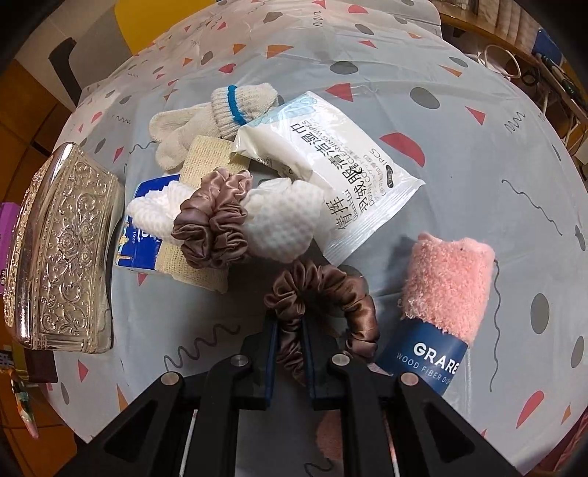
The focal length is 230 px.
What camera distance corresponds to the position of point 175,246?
12.4cm

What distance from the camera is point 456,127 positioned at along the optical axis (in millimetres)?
136

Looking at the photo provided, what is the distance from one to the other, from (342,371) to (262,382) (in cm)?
2.8

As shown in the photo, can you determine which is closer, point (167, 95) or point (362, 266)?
point (362, 266)

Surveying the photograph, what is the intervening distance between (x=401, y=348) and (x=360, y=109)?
0.184m

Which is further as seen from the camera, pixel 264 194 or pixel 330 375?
pixel 264 194

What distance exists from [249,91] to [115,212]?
0.543ft

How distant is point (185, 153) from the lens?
0.527 ft

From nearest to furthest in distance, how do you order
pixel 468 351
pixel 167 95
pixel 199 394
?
pixel 199 394 < pixel 468 351 < pixel 167 95

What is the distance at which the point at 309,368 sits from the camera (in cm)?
7.6

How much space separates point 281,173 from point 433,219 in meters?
0.103

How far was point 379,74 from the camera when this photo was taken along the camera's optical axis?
166 mm

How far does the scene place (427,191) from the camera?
0.425 ft

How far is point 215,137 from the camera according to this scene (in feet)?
0.486

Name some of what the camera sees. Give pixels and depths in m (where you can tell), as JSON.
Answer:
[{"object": "brown satin scrunchie", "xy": [209, 224], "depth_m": 0.094}, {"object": "silver box", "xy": [63, 249]}]

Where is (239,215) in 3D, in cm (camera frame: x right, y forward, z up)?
(-2.1, 9.5, 1.8)

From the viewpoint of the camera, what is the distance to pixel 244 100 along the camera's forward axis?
5.31 inches

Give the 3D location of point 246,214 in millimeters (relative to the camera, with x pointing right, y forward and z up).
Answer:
(-18, 97, 18)
